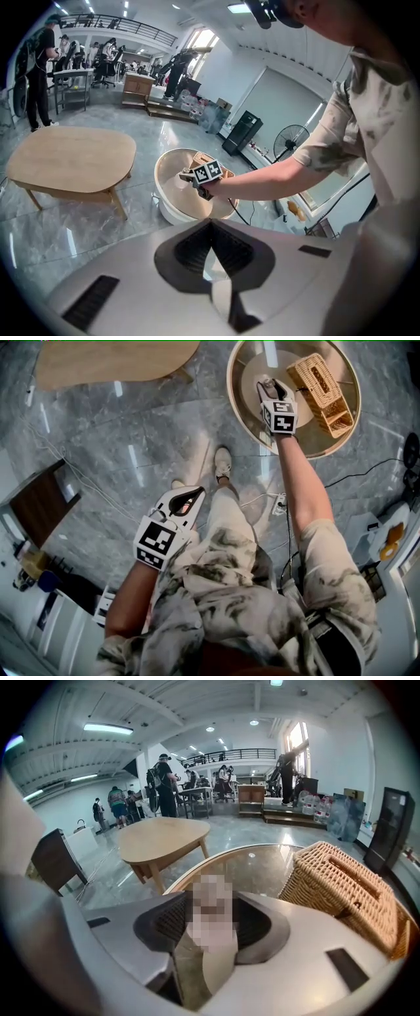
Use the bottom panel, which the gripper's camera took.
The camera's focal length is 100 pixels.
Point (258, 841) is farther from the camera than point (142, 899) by 2.2 feet.
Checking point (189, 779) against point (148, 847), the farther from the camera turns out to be point (189, 779).
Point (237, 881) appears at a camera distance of 1.0 feet.
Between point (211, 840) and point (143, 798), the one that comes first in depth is point (211, 840).
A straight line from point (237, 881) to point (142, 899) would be 2.7 feet long.
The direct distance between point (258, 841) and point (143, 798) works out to 15.3 feet.
